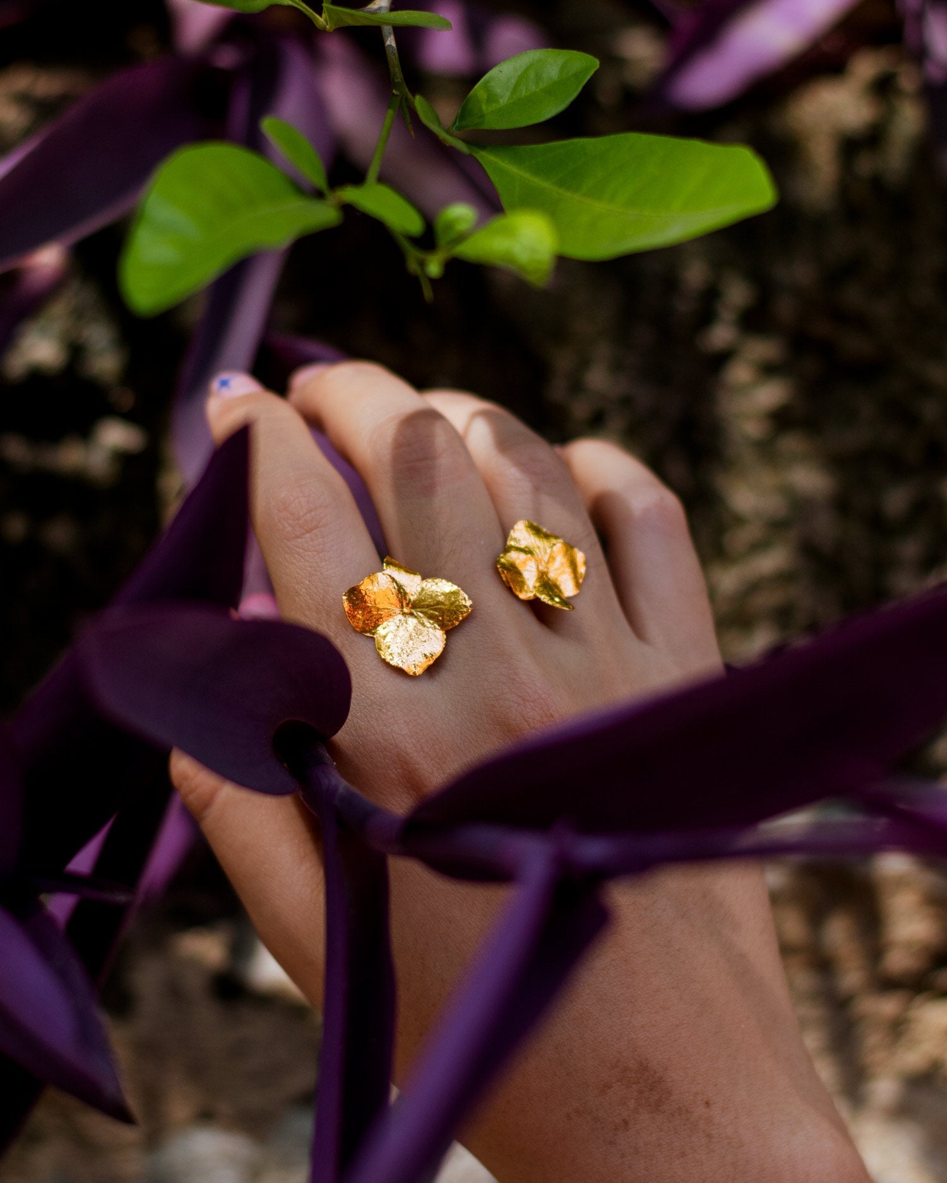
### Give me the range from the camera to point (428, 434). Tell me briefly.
The camera is 293 millimeters from point (428, 434).

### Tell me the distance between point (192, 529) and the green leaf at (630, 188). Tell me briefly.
I'd say 99 millimeters.

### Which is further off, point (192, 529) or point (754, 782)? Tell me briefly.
That's point (192, 529).

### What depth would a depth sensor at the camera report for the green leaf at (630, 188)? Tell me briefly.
I'd say 197 millimeters.

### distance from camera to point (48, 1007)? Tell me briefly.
It's about 181 millimeters away.

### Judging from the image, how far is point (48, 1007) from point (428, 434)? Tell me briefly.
About 166 millimeters apart.

